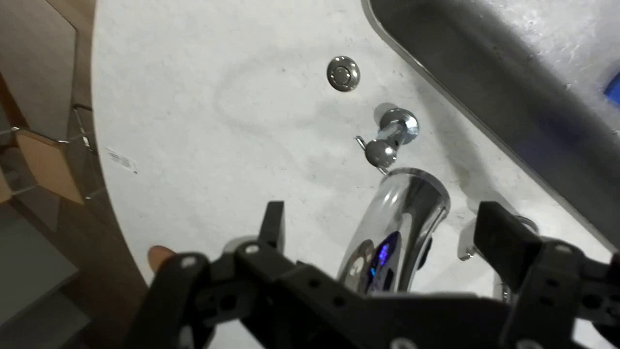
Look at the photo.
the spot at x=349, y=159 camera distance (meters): 0.532
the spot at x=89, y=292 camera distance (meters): 4.494
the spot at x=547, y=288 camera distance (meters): 0.090
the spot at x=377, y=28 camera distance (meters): 0.424
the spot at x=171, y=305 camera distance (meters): 0.090
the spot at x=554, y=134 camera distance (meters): 0.565
